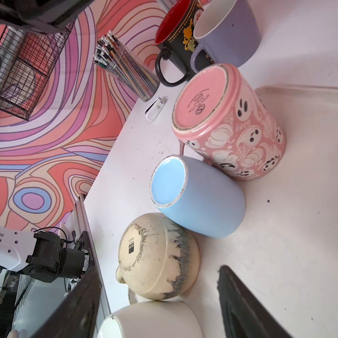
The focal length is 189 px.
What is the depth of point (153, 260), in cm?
21.4
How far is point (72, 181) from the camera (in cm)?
73.0
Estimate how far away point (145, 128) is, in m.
0.54
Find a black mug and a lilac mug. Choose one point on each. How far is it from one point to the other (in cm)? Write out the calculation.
Black mug: at (176, 38), depth ≈ 36.0 cm
Lilac mug: at (227, 32), depth ≈ 29.4 cm
Difference in the image plane ≈ 7.9 cm
Depth difference = 36.0 − 29.4 = 6.6 cm
Straight-line distance = √(difference in the image plane² + depth difference²) = √(7.9² + 6.6²) = 10.3 cm
